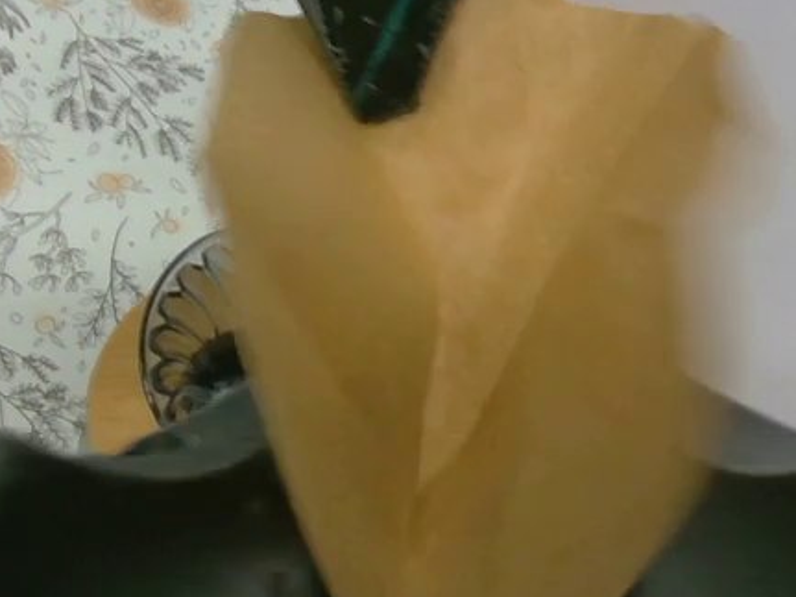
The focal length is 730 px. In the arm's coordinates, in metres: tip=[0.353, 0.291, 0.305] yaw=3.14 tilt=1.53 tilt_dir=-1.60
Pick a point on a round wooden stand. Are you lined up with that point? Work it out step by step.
Round wooden stand: at (122, 420)
Going straight down, the gripper lands at: (129, 560)
Error right in the image ≈ -0.034 m
Error up in the image ≈ 0.028 m
Image right, in the arm's axes = (cos(yaw), sin(yaw)) = (cos(3.14), sin(3.14)) = (-1.000, 0.002)
Image up, in the arm's axes = (-sin(yaw), cos(yaw)) = (-0.002, -1.000)
Move = error right * image right + error up * image up = -0.034 * (-1.000, 0.002) + 0.028 * (-0.002, -1.000) = (0.034, -0.028) m
New position = tip + move = (0.353, 0.291) + (0.034, -0.028) = (0.387, 0.263) m
Length of the move = sqrt(0.034^2 + (-0.028)^2) = 0.044 m
Lined up (within 0.02 m)? 0.044 >= 0.02, so no
